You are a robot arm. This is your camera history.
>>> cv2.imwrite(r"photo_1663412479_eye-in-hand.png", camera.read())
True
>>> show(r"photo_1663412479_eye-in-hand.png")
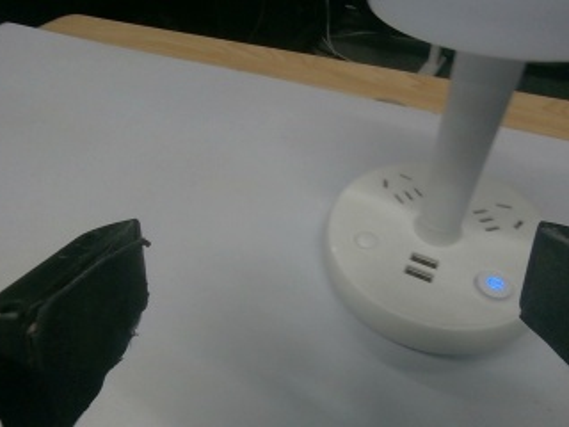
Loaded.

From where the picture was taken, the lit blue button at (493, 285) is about 17.5 centimetres away.
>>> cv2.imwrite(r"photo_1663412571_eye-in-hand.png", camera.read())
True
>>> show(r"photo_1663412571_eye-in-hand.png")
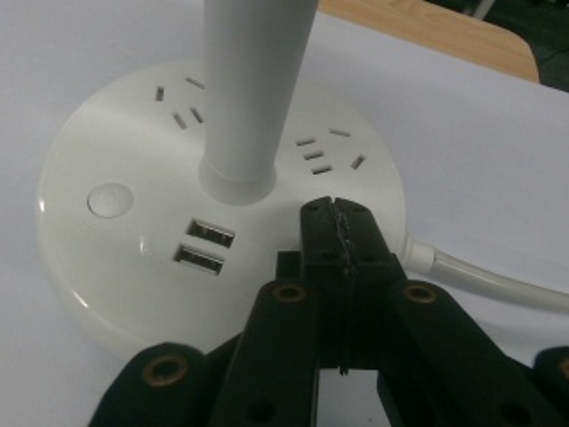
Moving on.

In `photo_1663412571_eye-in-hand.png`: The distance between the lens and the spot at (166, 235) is 10.9 centimetres.
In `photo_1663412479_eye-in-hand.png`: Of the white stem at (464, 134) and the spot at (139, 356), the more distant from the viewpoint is the spot at (139, 356).
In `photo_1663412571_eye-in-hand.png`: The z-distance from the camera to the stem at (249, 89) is 8.5 centimetres.
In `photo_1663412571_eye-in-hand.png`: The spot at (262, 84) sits 8.4 centimetres from the camera.
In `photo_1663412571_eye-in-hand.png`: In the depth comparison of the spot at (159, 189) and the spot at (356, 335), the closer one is the spot at (356, 335).
